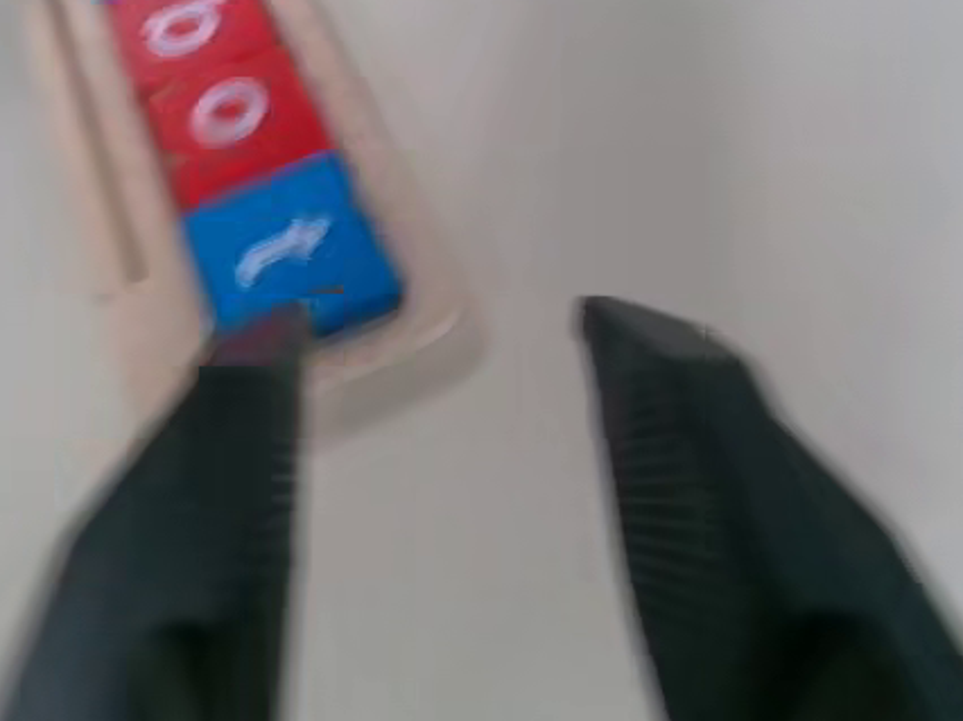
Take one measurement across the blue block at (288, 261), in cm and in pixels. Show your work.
Real span ≈ 3.0 cm
Edge pixels: (208, 297), (370, 225)
Apparent span = √((370 − 208)² + (297 − 225)²) = 177 px
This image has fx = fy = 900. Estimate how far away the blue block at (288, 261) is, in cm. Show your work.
Distance from the camera = focal length × real span / apparent span = 900 × 3.0 / 177 = 15.3 cm
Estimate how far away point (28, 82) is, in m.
0.196
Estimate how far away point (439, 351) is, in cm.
15.1
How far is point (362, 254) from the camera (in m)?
0.155
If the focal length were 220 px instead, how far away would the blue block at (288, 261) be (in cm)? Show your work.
Distance from the camera = focal length × real span / apparent span = 220 × 3.0 / 177 = 3.7 cm
